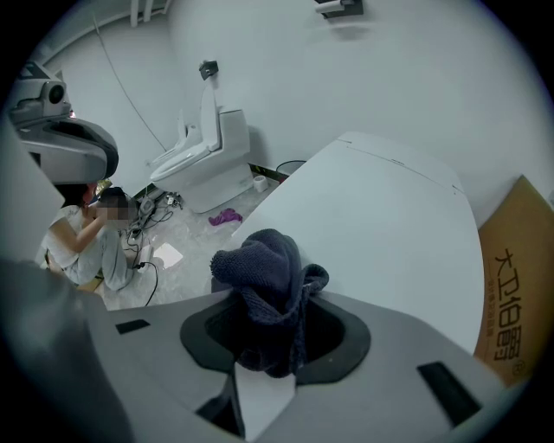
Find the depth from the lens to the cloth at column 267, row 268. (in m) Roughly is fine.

0.08 metres

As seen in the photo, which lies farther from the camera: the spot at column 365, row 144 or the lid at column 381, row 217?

the spot at column 365, row 144

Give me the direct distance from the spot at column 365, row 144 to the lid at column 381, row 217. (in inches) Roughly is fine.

11 inches

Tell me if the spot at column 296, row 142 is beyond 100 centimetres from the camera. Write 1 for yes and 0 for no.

0

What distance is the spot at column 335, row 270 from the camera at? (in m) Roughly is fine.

0.12 metres

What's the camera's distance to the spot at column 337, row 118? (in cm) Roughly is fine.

49 centimetres

